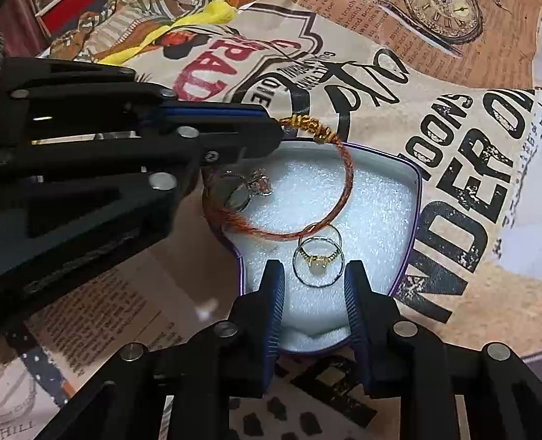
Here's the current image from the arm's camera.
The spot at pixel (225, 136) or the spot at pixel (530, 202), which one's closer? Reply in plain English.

Going with the spot at pixel (225, 136).

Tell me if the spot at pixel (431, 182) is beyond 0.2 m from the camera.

No.

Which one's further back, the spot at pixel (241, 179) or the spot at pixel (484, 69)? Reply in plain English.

the spot at pixel (484, 69)

